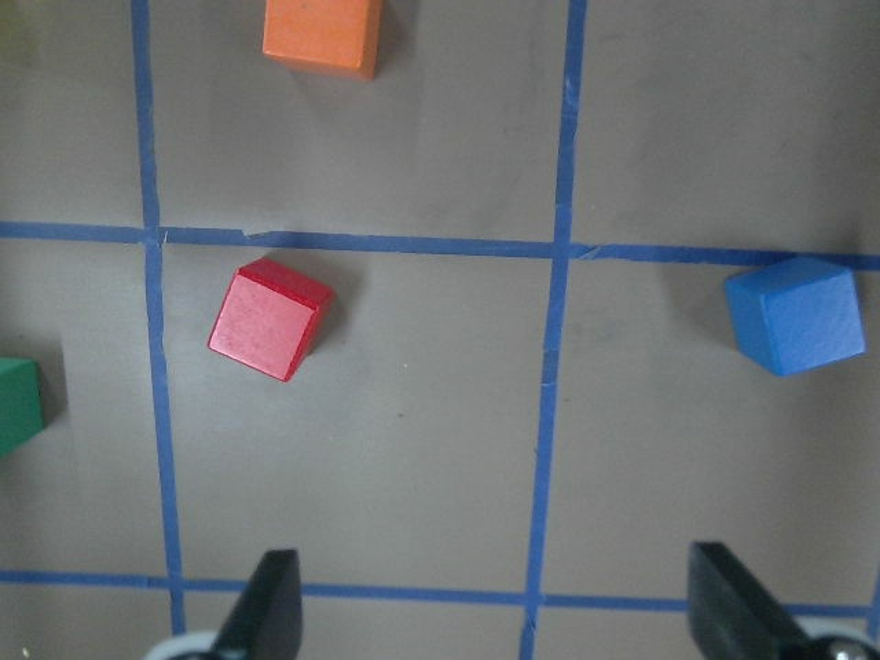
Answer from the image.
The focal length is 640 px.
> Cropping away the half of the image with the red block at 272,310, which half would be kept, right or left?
Right
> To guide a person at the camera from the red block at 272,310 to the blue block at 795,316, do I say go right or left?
Right
